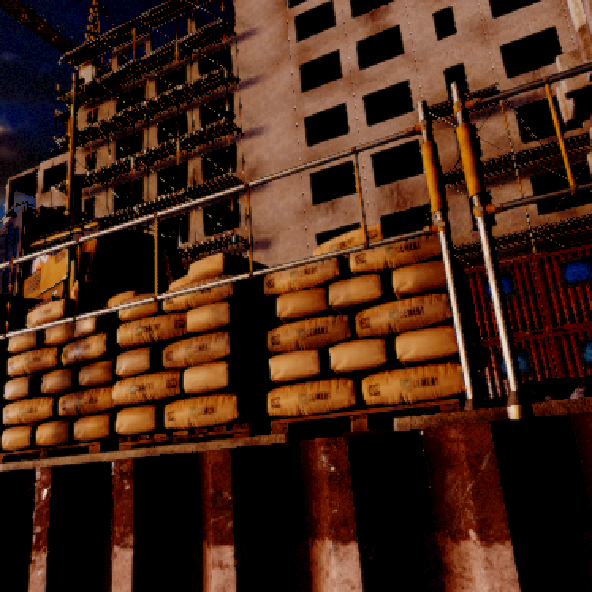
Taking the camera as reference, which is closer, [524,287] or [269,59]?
[524,287]

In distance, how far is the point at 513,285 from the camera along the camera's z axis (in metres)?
16.6

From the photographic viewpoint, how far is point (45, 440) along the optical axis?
13.4 ft

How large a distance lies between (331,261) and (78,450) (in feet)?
8.56

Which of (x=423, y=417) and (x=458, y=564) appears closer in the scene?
(x=458, y=564)

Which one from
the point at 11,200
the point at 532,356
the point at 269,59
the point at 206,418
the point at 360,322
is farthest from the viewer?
the point at 11,200

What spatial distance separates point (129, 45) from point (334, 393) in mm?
46300

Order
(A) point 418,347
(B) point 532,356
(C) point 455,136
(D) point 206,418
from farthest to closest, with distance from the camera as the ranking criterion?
(C) point 455,136, (B) point 532,356, (D) point 206,418, (A) point 418,347

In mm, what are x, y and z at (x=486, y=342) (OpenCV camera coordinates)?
(6396, 1555, 16594)

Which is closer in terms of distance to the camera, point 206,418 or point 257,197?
point 206,418

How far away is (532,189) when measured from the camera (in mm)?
27364

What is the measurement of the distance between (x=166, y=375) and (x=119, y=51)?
45977mm

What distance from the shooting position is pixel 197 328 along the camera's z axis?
347cm

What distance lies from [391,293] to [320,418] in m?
0.88

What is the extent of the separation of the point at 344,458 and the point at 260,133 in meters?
33.8

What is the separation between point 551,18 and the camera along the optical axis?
85.4ft

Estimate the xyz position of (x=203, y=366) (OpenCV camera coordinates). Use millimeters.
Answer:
(-597, 458, 3352)

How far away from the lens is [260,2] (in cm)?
3613

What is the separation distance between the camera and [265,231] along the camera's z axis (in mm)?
31671

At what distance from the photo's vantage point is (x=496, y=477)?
157 centimetres

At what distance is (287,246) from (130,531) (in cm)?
2880

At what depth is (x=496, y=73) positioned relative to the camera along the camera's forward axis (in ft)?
88.0

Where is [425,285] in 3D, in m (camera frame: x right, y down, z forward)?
(0.76, -0.06, 2.93)
